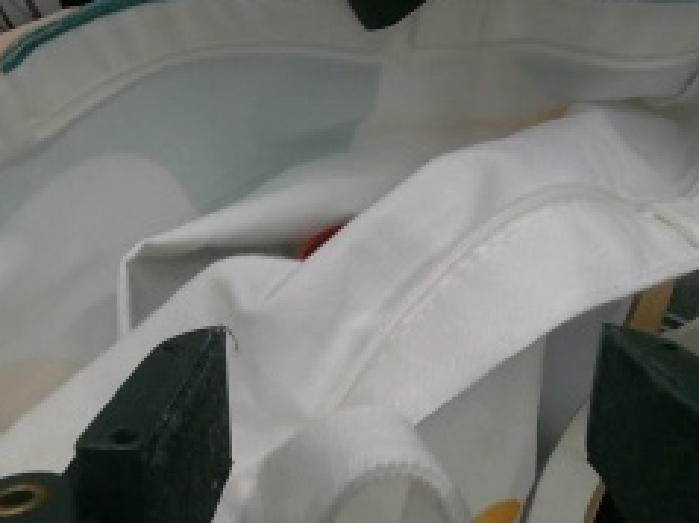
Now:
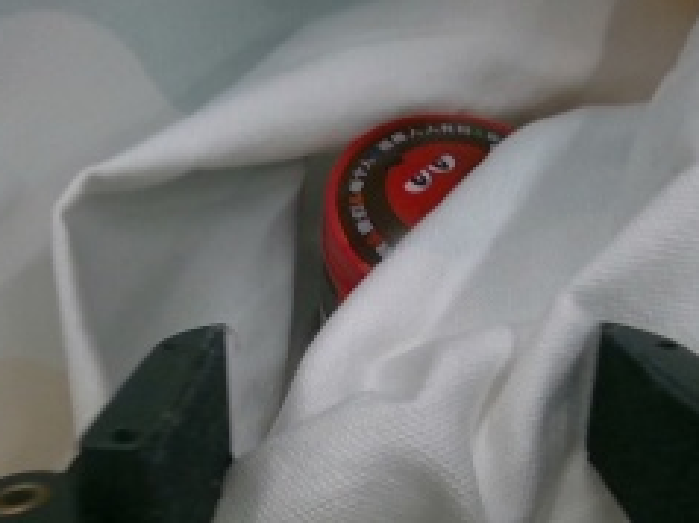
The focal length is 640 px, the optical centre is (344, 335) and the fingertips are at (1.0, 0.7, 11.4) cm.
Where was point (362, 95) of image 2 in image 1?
[317, 207]
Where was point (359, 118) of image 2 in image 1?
[315, 222]
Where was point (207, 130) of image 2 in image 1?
[218, 221]
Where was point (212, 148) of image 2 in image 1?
[220, 232]
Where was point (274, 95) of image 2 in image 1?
[261, 203]
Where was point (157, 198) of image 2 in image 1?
[183, 263]
